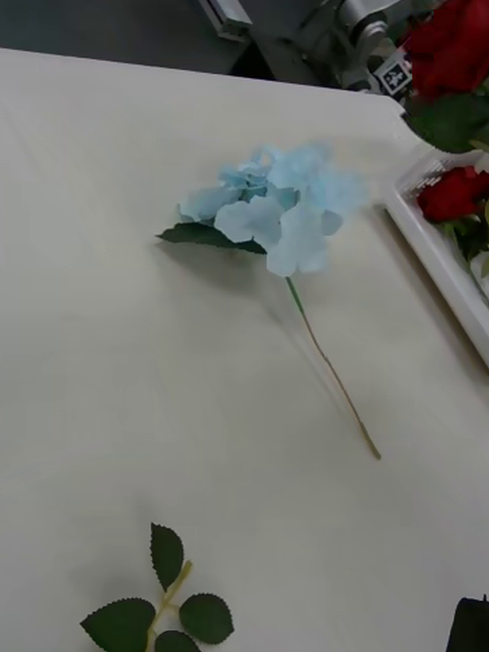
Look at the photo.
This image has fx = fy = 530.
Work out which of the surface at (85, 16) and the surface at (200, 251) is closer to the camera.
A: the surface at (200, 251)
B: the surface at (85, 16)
A
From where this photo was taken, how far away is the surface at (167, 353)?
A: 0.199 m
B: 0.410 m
B
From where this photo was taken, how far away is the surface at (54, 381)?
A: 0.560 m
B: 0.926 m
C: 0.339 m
C
